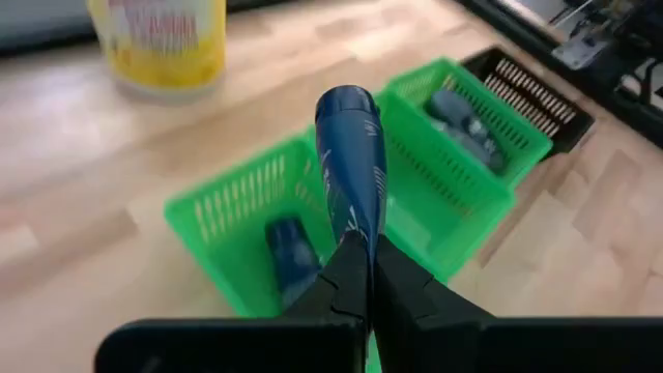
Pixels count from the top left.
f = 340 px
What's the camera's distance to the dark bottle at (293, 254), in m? 0.230 meters
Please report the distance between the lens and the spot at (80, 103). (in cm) 28.2 centimeters
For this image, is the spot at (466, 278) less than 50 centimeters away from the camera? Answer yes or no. Yes
